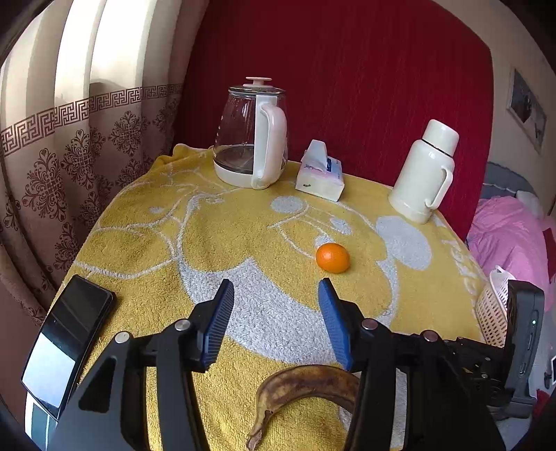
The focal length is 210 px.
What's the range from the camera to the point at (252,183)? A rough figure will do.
About 15 in from the camera.

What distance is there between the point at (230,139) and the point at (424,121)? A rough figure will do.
That's roughly 38 in.

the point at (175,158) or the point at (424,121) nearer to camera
The point at (175,158), I think.

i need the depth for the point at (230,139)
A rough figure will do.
14 in.

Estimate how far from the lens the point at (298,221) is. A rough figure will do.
Roughly 13 in from the viewpoint.

